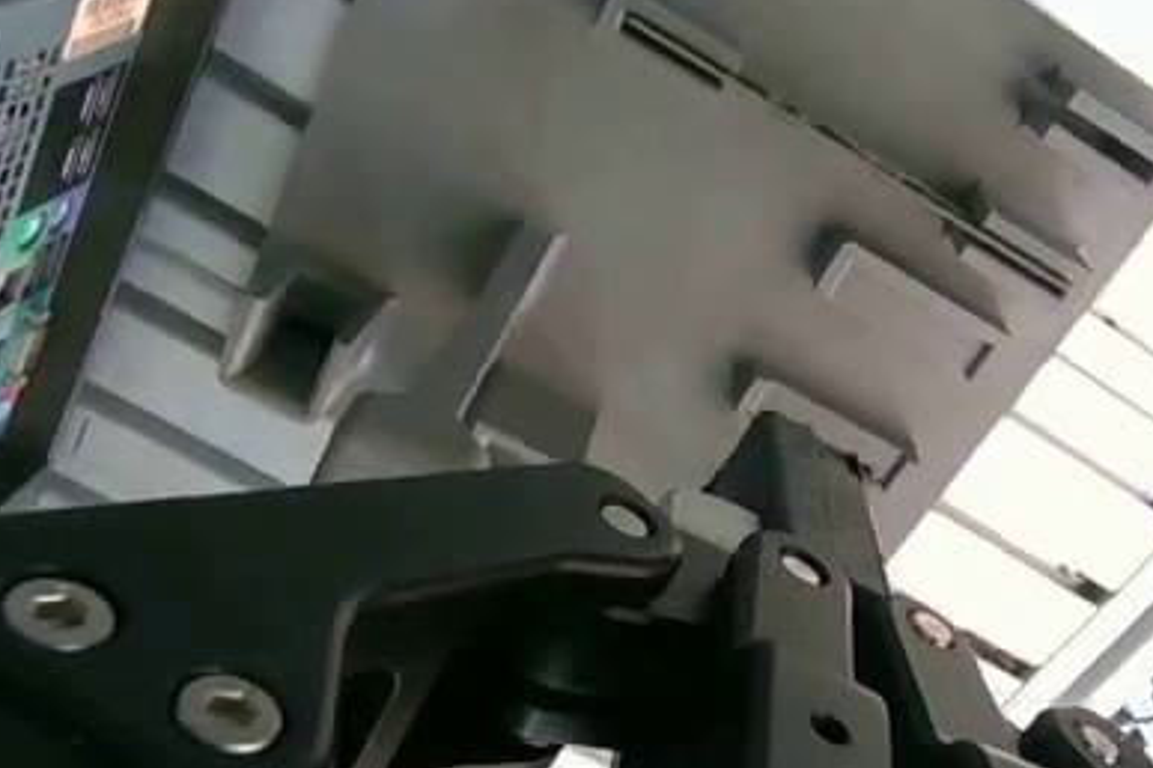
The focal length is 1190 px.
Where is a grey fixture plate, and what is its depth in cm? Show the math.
Pixel: (758, 257)
Opposite edges: (352, 10), (1069, 328)
Span in pixels = sqrt((1069 - 352)^2 + (328 - 10)^2) = 784 px
True span ≈ 21.7 cm
Depth = focal length * true span / span in pixels = 1190 * 21.7 / 784 = 32.9 cm
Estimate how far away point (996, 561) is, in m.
0.40
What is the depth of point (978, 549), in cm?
39.7
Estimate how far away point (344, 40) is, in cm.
31.4
